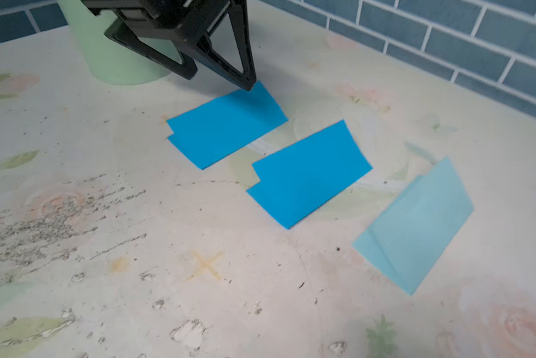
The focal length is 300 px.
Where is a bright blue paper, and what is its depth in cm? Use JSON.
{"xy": [215, 129], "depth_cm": 31.8}
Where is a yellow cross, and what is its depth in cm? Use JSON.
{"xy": [206, 263], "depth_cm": 23.1}
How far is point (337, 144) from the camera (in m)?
0.303
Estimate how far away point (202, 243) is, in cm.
24.1
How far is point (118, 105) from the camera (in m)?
0.338
